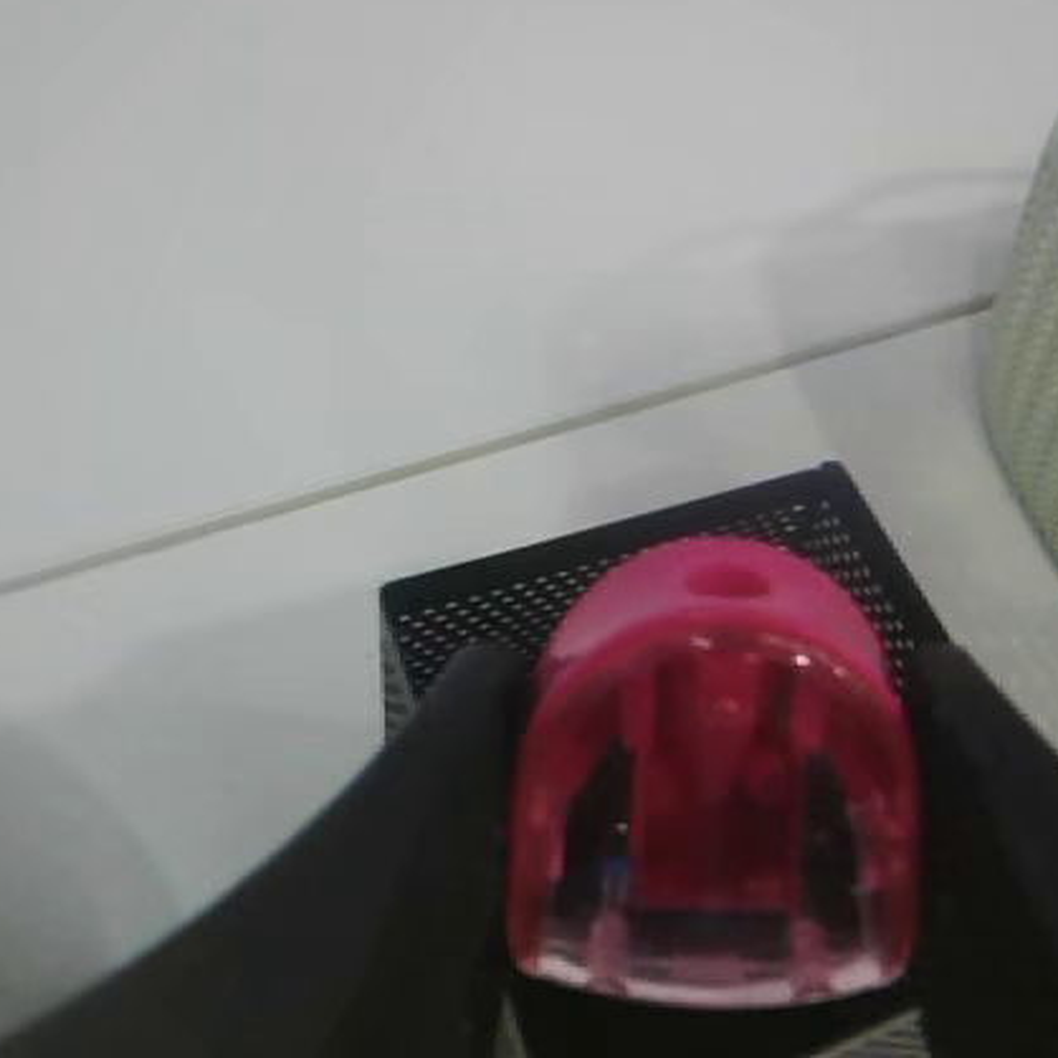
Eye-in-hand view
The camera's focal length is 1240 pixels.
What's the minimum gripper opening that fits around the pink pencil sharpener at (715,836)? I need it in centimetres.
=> 3.3 centimetres
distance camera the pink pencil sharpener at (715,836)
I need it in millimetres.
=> 106 millimetres
